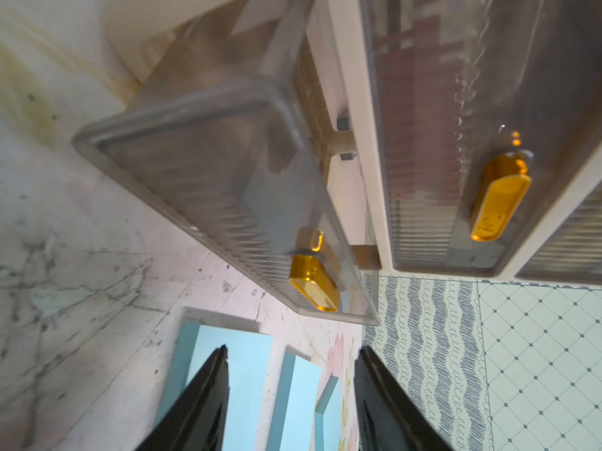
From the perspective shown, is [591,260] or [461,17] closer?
[461,17]

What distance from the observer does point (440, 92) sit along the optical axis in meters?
0.082

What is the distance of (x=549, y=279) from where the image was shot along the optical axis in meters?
0.168

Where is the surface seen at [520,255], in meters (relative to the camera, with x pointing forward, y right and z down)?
(0.147, 0.123, 0.016)

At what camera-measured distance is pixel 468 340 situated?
61.0 centimetres

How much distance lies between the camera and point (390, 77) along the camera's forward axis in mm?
79

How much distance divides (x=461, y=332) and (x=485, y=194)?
25.51 inches

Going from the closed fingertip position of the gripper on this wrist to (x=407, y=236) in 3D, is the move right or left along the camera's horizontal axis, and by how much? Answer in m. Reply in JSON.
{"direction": "right", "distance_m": 0.068}

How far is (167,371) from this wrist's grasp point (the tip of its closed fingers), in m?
0.061

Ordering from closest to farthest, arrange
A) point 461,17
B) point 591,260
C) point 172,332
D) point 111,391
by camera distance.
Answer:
point 461,17, point 111,391, point 172,332, point 591,260

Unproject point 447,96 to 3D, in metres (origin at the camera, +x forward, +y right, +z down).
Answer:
(0.083, 0.047, -0.039)

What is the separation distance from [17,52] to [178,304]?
98 mm

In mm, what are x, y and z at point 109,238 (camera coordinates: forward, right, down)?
(90, -70, 4)

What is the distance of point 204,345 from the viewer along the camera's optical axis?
4.74 inches

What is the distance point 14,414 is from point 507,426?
0.776 meters

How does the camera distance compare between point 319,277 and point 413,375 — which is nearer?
point 319,277

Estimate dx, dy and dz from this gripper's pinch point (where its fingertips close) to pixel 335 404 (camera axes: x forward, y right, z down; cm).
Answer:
(25.1, 4.8, 17.7)

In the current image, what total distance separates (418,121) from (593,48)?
0.141ft

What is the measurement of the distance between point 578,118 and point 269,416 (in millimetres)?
238

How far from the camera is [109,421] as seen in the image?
0.091m

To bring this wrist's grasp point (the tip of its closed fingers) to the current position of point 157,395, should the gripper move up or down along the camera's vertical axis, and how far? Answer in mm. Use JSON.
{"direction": "down", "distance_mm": 21}

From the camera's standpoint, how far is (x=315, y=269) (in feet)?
0.339

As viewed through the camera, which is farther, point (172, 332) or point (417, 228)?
point (417, 228)

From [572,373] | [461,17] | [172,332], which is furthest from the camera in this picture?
[572,373]

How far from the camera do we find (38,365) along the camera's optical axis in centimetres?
7.2

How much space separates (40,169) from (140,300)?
0.054 metres

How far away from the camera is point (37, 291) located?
72 mm
